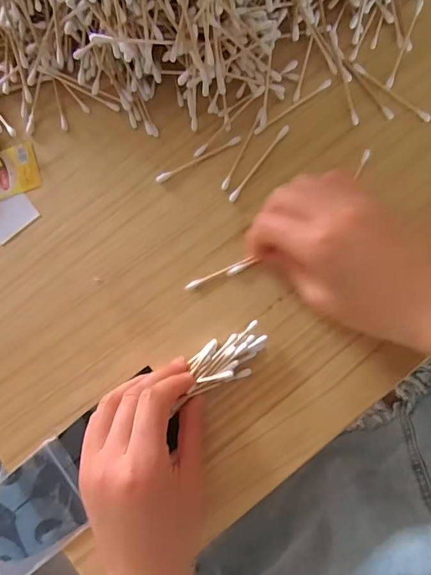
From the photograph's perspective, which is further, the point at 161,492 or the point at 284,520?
the point at 284,520

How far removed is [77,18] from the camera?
0.997ft

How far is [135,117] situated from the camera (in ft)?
1.098

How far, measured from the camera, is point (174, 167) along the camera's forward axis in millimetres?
331

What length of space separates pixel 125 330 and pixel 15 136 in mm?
181

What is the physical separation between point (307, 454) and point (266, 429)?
0.034 meters

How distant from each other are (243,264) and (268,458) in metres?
0.142

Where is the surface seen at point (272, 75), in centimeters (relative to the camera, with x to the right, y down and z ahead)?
(4.3, -15.8, 31.7)

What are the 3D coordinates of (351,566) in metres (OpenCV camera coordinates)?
(0.102, 0.210, 0.319)

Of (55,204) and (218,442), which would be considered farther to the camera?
(55,204)

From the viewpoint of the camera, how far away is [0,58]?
34.3cm

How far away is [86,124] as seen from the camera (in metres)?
0.341

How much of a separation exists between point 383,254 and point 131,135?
8.49 inches

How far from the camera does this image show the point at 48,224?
0.334 meters

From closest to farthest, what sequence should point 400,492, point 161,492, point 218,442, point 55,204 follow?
1. point 161,492
2. point 218,442
3. point 55,204
4. point 400,492

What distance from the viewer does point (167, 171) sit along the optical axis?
32.9cm

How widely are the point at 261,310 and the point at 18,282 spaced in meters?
0.190

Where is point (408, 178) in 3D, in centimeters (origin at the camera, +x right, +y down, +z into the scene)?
(14.5, -8.2, 31.9)

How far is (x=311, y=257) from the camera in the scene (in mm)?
249

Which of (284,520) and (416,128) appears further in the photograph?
(284,520)

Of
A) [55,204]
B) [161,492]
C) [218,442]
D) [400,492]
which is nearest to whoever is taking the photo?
[161,492]

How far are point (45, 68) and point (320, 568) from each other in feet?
1.485

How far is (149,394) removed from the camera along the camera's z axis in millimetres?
255
